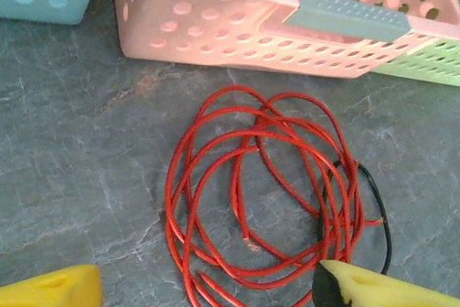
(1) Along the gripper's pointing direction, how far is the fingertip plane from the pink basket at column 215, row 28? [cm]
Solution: 12 cm.
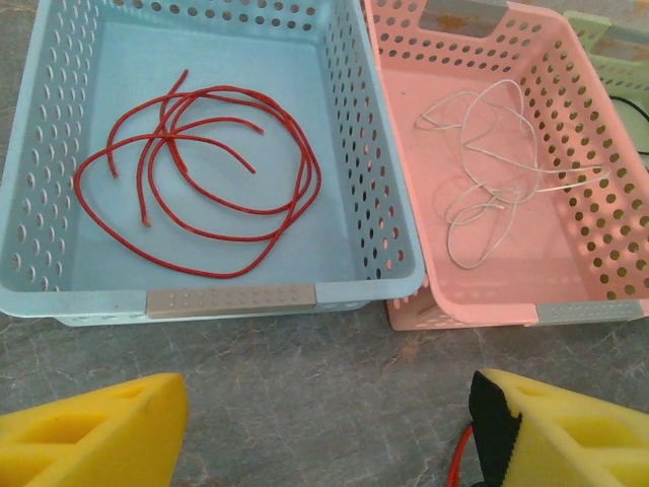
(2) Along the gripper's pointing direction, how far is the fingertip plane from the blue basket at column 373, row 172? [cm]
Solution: 20 cm.
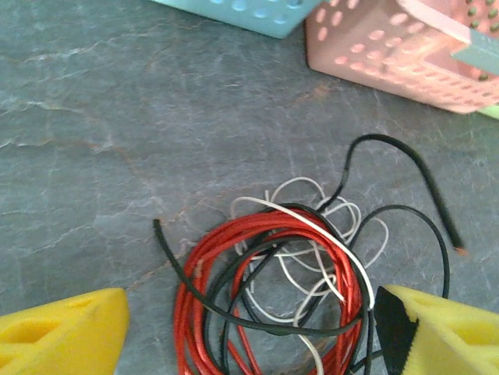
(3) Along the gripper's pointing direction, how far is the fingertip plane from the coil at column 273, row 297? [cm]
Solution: 7 cm.
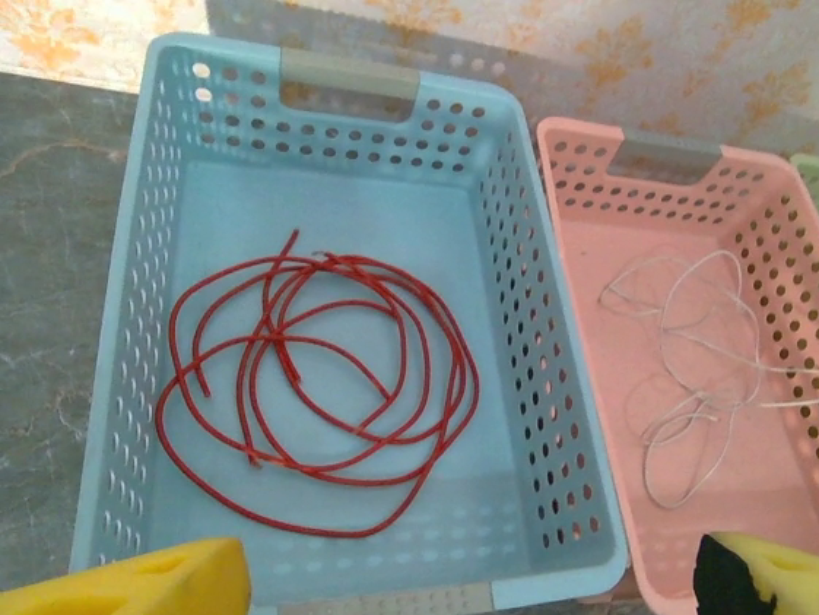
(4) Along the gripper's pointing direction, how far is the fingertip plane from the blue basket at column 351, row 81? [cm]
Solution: 30 cm.
